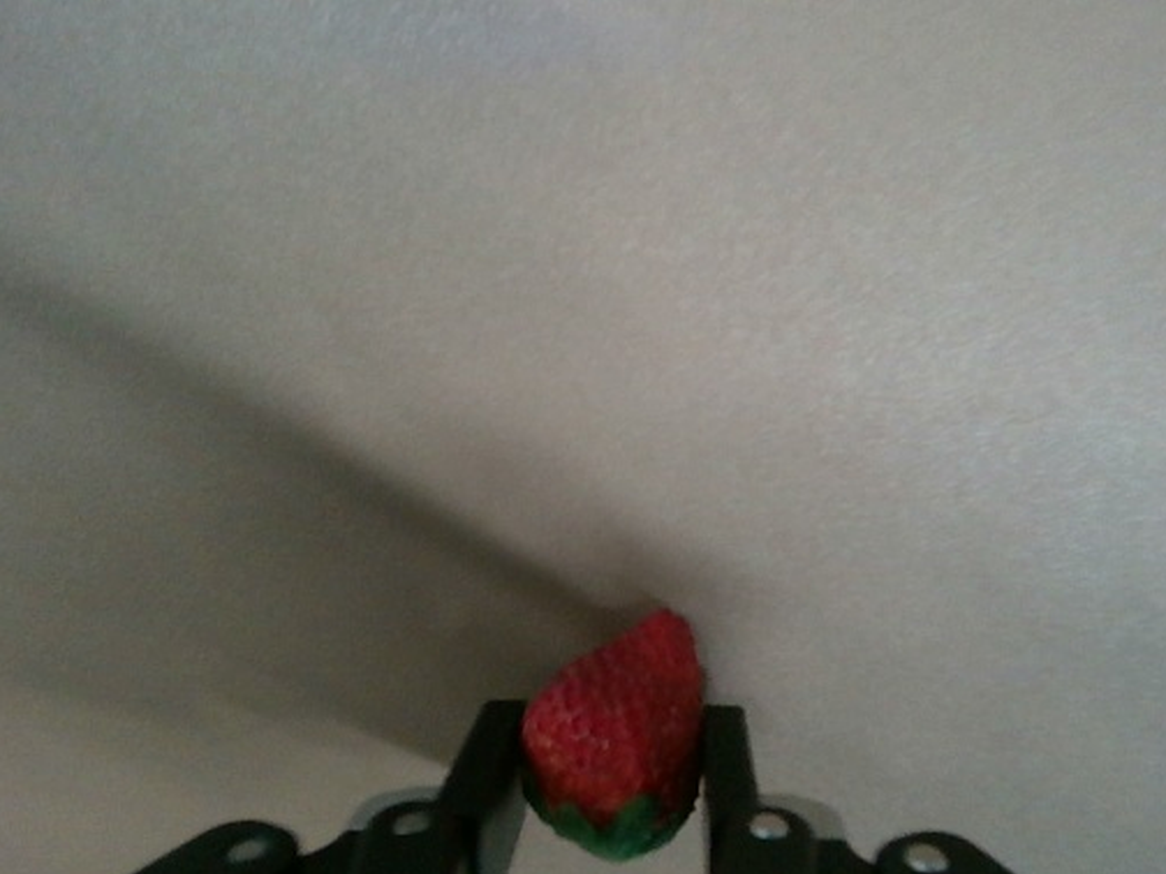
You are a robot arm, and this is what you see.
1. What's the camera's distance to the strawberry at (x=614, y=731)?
Approx. 13.4cm
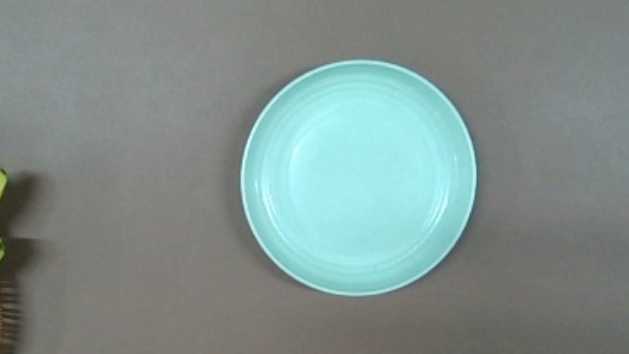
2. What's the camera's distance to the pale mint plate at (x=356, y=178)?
Approx. 57.6cm
